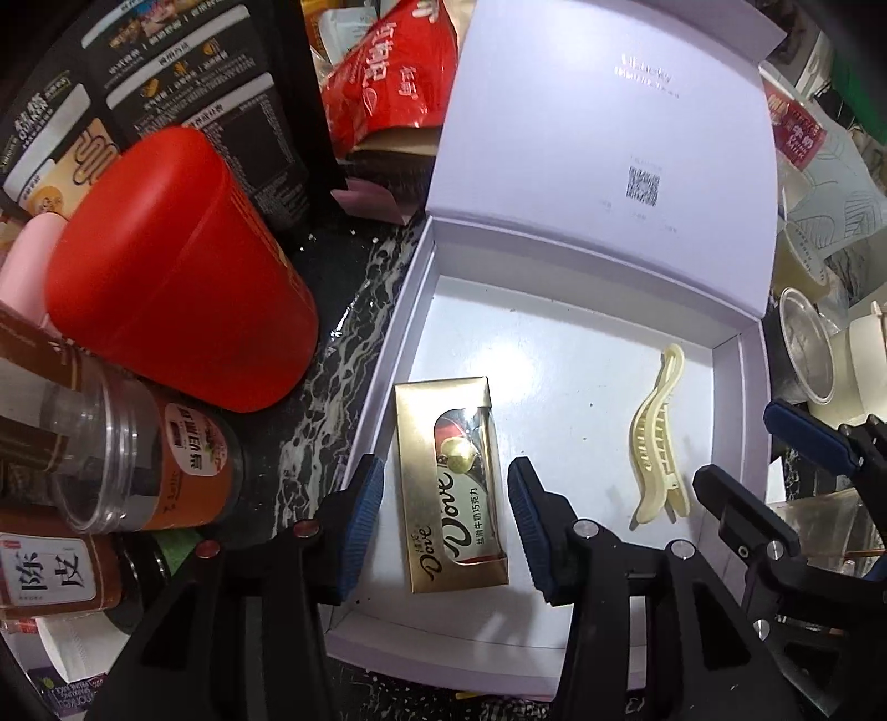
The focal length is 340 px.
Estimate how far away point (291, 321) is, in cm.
16.7
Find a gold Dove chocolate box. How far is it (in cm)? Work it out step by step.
Location: (444, 424)
Endpoints: (402, 489), (498, 480)
Size in the image = √((498 - 402)² + (489 - 480)²) = 96 px
True size ≈ 4.3 cm
Depth = focal length × true size / size in the image = 340 × 4.3 / 96 = 15.2 cm
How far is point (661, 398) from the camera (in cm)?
16.8
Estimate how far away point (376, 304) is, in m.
0.218
